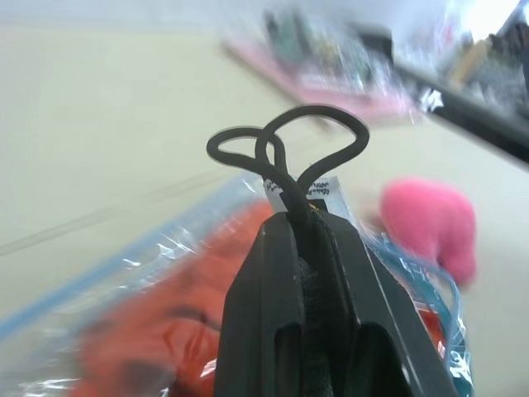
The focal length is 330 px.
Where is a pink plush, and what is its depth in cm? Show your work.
Position in the image: (428, 218)
Opposite edges: (385, 190), (474, 247)
Size in the image = sqrt((474 - 385)^2 + (247 - 190)^2) = 106 px
Real size ≈ 9.1 cm
Depth = focal length * real size / size in the image = 330 * 9.1 / 106 = 28.3 cm
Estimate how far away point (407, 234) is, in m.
0.286
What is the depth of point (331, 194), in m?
0.108
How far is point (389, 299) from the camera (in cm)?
6.1
